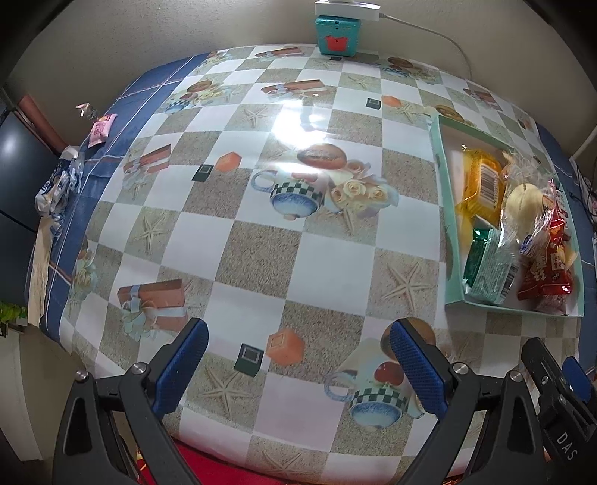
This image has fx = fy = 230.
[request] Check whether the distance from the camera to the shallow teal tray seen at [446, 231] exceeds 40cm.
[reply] No
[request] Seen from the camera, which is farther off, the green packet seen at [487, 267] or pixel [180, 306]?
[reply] Pixel [180, 306]
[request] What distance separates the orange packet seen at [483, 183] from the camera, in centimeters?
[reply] 15.9cm
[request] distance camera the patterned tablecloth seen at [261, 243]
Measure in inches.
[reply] 7.9in
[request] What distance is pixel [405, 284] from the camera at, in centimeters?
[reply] 18.0cm
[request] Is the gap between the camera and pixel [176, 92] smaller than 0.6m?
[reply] Yes
